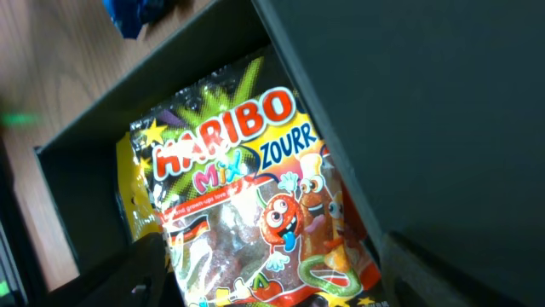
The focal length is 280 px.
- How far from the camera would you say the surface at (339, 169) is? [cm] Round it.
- around 11 cm
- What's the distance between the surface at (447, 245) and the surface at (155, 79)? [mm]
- around 162 mm
